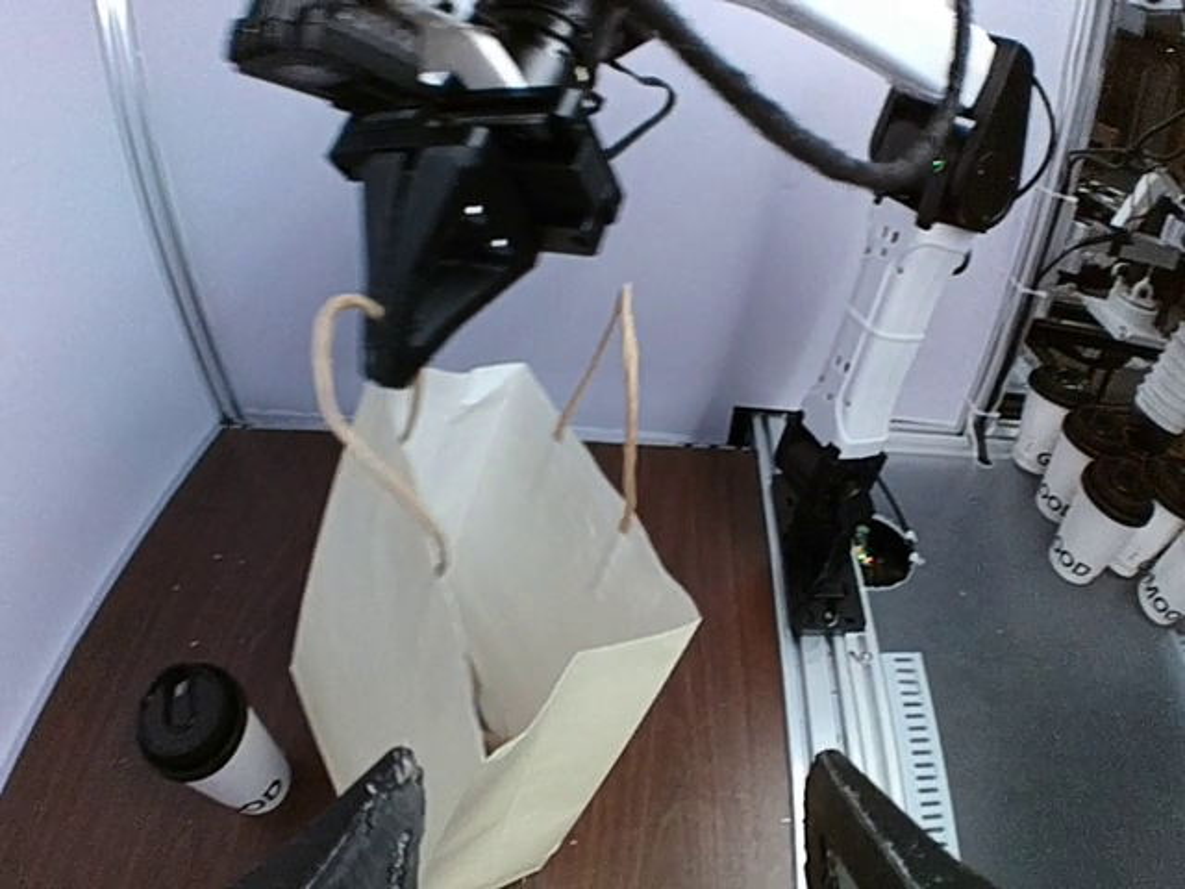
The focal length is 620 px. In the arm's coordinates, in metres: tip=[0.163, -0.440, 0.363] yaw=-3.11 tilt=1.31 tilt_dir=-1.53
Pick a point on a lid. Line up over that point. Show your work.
Lid: pixel (191, 726)
Going straight down, the gripper lands: below the image
Error right in the image ≈ -0.276 m
Error up in the image ≈ 0.093 m
Image right, in the arm's axes = (cos(yaw), sin(yaw)) = (cos(-3.11), sin(-3.11)) = (-1.000, -0.032)
Image up, in the arm's axes = (-sin(yaw), cos(yaw)) = (0.032, -1.000)
Move = error right × image right + error up × image up = -0.276 × (-1.000, -0.032) + 0.093 × (0.032, -1.000) = (0.279, -0.084) m
Target = tip + move = (0.163, -0.440) + (0.279, -0.084) = (0.442, -0.524) m
Distance to move = √(0.279² + (-0.084)²) = 0.291 m
Lined up before moving (within 0.02 m)? 0.291 ≥ 0.02, so no
